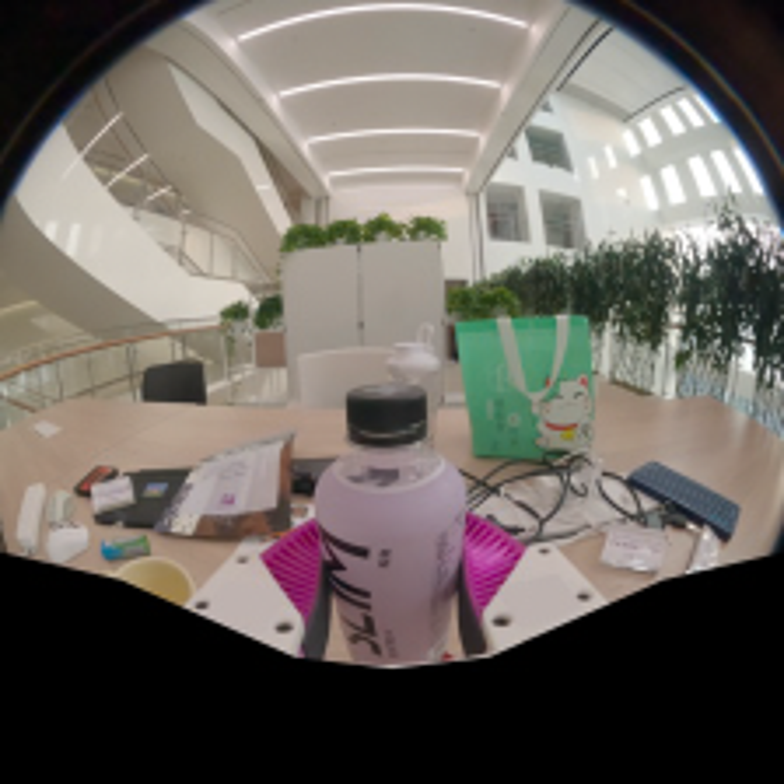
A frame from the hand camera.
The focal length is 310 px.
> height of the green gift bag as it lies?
24.9 cm
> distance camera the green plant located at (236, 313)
295.1 cm
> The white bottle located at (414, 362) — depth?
47.8 cm
